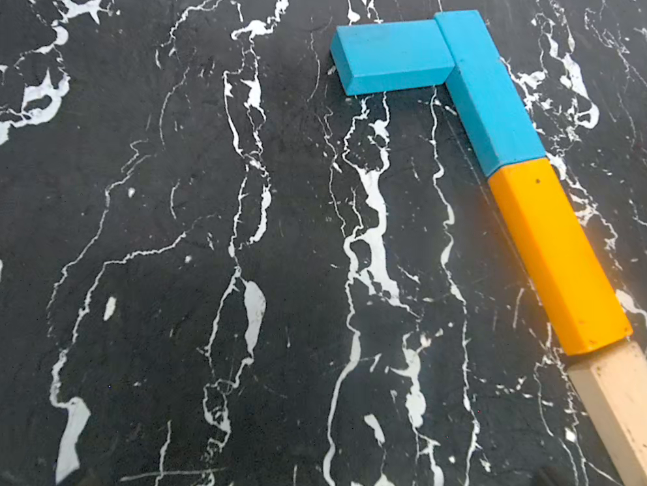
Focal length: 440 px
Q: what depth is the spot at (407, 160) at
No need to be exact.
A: 0.22 metres
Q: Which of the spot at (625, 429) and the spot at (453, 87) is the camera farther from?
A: the spot at (453, 87)
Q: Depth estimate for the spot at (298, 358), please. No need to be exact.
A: 0.17 metres
